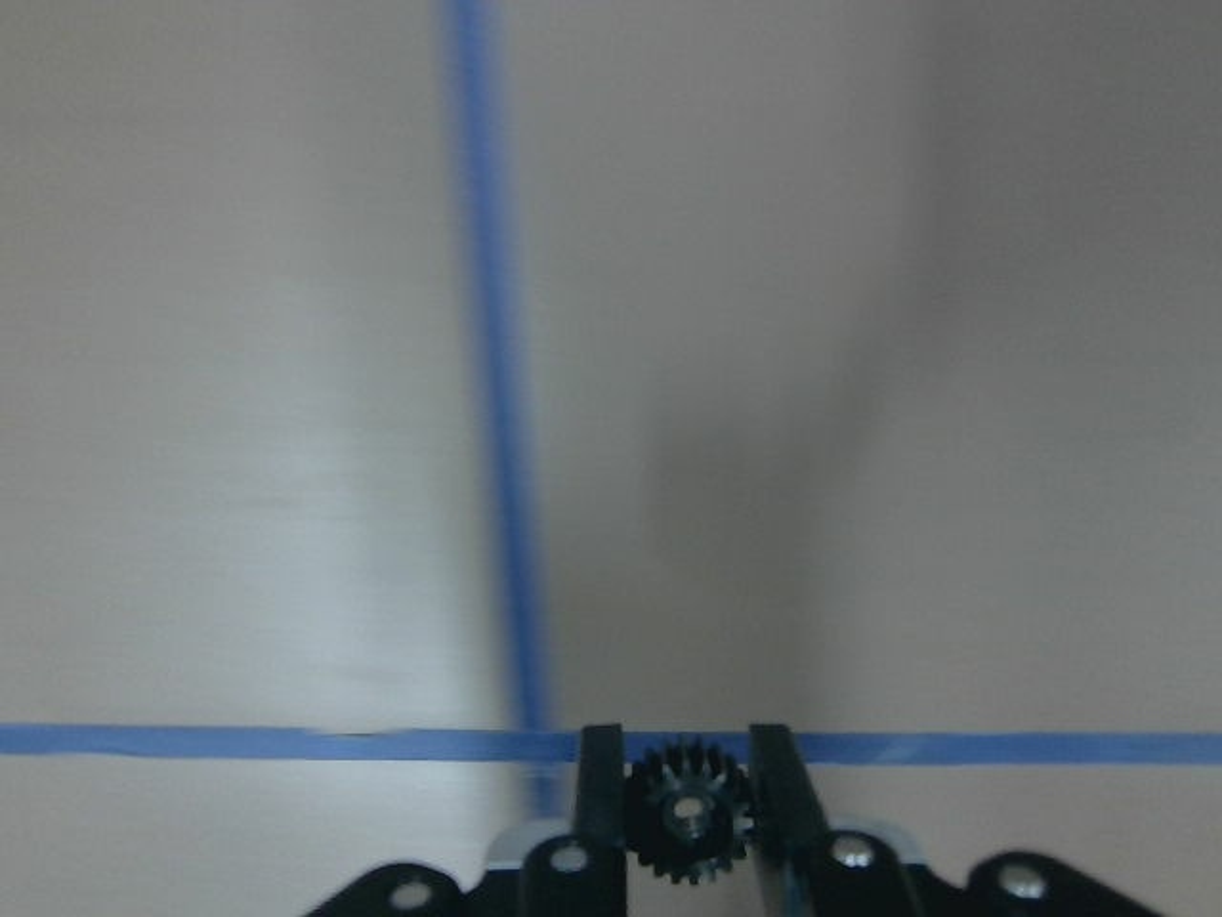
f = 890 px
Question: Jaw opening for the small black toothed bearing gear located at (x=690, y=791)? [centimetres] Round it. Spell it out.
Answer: two centimetres

